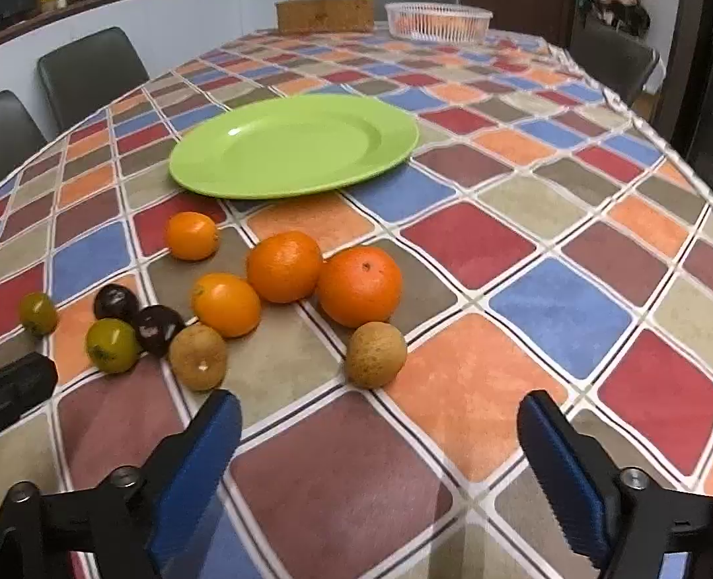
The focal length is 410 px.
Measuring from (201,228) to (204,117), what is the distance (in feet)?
0.966

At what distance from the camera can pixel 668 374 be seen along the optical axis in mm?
166

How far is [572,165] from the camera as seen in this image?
0.330m

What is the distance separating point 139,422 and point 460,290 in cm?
17.8

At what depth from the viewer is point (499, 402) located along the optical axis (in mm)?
167

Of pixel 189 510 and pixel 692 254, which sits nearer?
pixel 189 510

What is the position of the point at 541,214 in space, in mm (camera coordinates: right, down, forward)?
(133, -54, 270)

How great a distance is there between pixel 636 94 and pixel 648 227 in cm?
42.2

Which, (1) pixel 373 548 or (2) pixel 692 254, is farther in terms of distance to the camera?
(2) pixel 692 254

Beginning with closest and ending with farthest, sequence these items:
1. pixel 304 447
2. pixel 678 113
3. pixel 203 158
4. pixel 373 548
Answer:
pixel 373 548, pixel 304 447, pixel 203 158, pixel 678 113

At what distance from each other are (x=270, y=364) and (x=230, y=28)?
82.11 inches

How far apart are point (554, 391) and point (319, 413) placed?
10.7 centimetres

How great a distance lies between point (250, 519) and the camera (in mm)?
134

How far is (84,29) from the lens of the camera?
2.843 feet

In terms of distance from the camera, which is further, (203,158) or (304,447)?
(203,158)

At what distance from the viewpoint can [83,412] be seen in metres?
0.165

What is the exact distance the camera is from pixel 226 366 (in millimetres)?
177

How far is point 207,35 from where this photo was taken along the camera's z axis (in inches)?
59.59

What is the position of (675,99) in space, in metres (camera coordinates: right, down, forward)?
(1.458, -0.877, 1.297)

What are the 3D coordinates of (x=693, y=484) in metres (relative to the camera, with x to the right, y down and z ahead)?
(0.151, 0.091, 0.122)

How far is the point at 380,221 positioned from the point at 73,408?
0.218 m

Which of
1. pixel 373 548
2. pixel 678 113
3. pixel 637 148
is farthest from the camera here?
pixel 678 113

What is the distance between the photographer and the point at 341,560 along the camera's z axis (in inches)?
4.83
